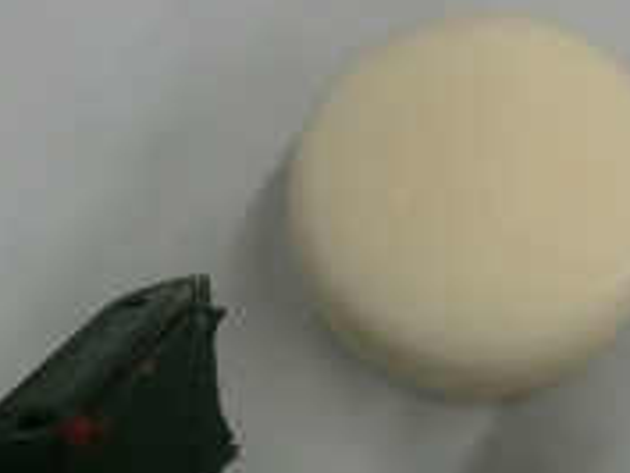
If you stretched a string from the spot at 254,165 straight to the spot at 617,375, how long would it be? 8.8 cm
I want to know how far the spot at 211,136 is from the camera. 17.7 cm
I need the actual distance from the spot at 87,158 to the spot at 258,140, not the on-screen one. 3.8 cm
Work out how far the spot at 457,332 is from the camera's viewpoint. 11.9 cm
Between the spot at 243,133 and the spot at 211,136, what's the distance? 0.7 cm
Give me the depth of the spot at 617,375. 14.5 cm
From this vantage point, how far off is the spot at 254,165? 17.3 cm
